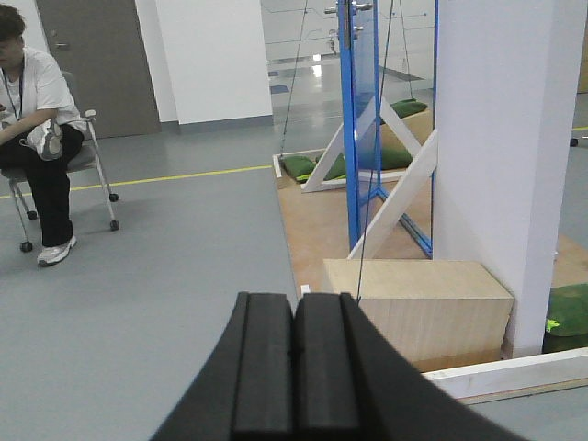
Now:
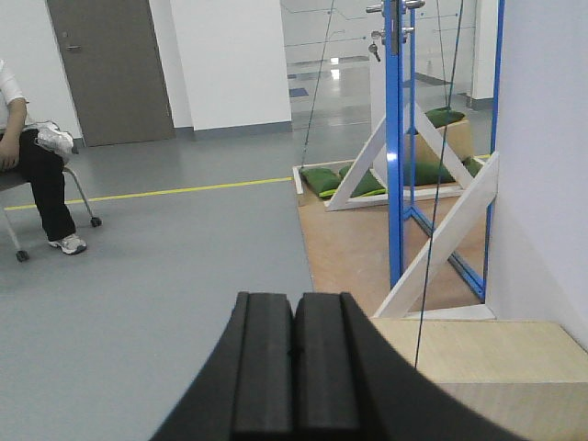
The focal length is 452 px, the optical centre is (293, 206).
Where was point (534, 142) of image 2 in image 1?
[459, 119]
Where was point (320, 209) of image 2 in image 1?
[297, 191]
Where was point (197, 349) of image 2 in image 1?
[188, 303]
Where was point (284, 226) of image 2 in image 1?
[264, 206]
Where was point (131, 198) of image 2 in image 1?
[122, 186]
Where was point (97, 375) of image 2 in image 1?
[102, 325]
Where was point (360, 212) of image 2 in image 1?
[333, 193]
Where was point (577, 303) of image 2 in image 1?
[490, 243]
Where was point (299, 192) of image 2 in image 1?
[278, 176]
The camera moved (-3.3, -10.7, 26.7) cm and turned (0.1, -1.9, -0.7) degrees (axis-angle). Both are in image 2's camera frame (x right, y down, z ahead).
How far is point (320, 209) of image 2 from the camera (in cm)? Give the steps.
Same point in image 1: (297, 191)
Lens distortion: small
Corrected for the turn = (297, 191) rotated by (-0.1, 1.9, 0.7) degrees = (312, 192)
Parallax in y = 192 − 209 = -17 px
Pixels from centre = 192 − 206 = -14 px
Depth = (focal length × move down − pixels from centre × move ahead) / parallax = (452 × (-10.7) − (-14) × 26.7) / (-17) = (-4836.4 − (-373.8)) / (-17) = -4462.6 / (-17) = 262.5 cm
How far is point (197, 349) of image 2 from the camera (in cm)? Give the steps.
Same point in image 1: (188, 303)
Lens distortion: small
Corrected for the turn = (188, 303) rotated by (-0.1, 1.9, 0.7) degrees = (202, 302)
Parallax in y = 302 − 349 = -47 px
Pixels from centre = 302 − 206 = 96 px
Depth = (focal length × move down − pixels from centre × move ahead) / parallax = (452 × (-10.7) − 96 × 26.7) / (-47) = (-4836.4 − 2563.2) / (-47) = -7399.6 / (-47) = 157.4 cm
